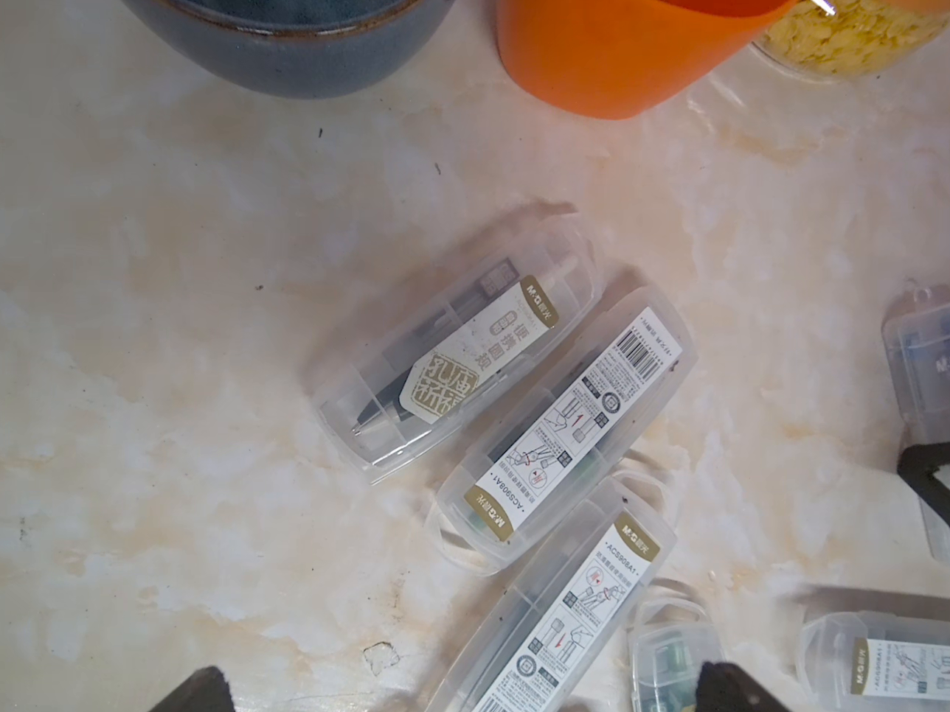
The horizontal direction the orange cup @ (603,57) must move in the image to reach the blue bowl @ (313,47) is left.
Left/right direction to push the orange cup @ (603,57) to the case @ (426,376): left.
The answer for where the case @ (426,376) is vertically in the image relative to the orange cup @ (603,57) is down.
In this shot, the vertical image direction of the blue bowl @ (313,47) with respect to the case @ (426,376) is up.
